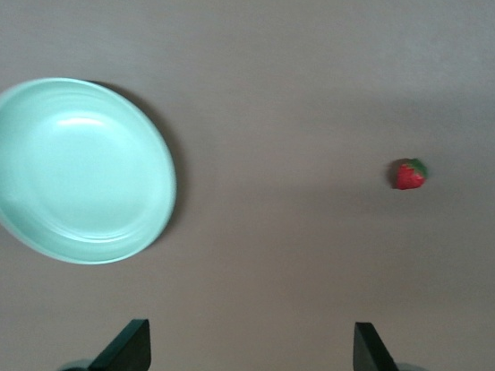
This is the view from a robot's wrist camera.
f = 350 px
### Could a small rightward step, from the camera's view, help line the gripper up with the small red strawberry located at (x=411, y=175)?
yes

### Where should a robot be, right or left of the small red strawberry located at (x=411, y=175), to pull it away from the side edge of the picture it's nearest?
left

### In a left-to-right mirrored copy of this picture, which half holds the pale mint-green plate located at (x=81, y=175): left or right?
right

